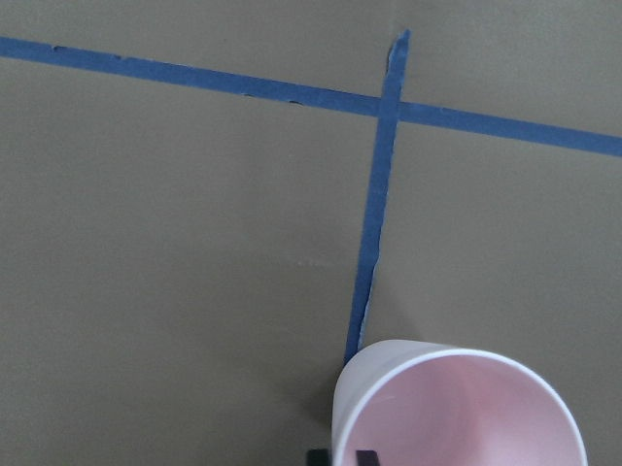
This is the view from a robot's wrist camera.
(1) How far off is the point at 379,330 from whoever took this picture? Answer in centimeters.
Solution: 21.6 cm
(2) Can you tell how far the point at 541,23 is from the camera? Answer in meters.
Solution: 0.232 m
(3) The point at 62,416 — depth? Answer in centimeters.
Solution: 20.6 cm
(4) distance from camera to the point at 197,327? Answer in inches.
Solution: 8.3 in
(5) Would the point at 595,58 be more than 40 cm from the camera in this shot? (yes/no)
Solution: No
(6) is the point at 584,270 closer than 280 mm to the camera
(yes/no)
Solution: Yes
